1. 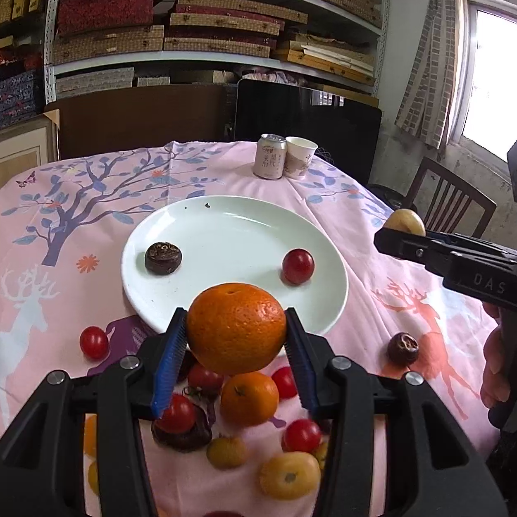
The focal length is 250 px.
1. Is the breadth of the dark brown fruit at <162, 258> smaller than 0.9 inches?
No
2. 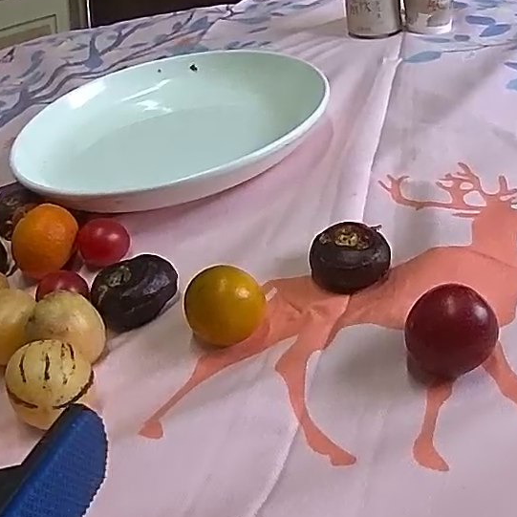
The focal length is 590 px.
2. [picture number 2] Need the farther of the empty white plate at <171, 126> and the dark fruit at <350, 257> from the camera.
The empty white plate, it's more distant.
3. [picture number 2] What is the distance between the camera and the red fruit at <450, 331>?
About 9.1 inches from the camera.
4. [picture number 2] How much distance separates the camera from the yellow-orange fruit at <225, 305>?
I'd estimate 10.3 inches.
